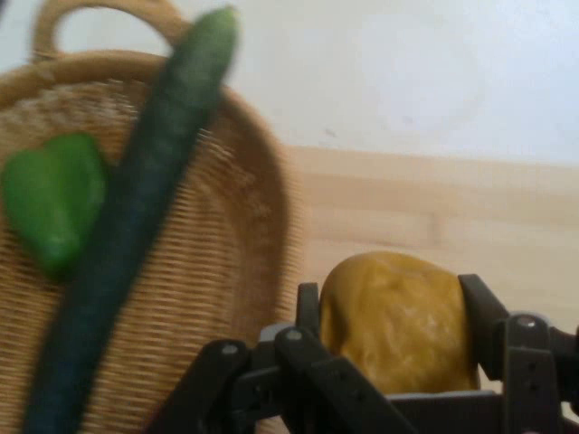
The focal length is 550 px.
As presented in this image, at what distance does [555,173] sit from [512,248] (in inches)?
2.51

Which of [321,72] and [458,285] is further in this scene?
[321,72]

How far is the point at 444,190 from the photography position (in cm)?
37.6

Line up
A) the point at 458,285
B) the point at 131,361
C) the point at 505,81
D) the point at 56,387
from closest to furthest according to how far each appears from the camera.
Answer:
the point at 458,285
the point at 56,387
the point at 131,361
the point at 505,81

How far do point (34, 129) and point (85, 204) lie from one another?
92 millimetres

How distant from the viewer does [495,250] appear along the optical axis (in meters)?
0.360

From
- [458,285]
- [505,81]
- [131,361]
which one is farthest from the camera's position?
[505,81]

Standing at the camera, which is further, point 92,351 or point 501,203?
point 501,203

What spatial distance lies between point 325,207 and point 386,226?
0.143ft

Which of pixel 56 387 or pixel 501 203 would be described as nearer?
pixel 56 387

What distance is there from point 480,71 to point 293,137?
0.486ft

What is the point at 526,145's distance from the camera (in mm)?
385

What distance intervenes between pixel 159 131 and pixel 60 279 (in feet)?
0.441

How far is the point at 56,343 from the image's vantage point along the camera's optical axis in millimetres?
260

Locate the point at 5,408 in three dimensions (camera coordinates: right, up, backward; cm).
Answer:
(-16.5, -11.2, -32.1)

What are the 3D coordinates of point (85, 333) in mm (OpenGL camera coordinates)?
(-96, -55, -259)

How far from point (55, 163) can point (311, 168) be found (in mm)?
165

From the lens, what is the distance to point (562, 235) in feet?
1.186

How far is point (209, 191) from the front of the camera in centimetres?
36.9

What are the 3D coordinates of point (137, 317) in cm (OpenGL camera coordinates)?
(-9.6, -6.4, -34.5)

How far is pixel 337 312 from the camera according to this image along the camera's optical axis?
0.164 meters

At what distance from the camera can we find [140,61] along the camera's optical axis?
359 millimetres

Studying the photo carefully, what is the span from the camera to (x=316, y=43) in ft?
1.395
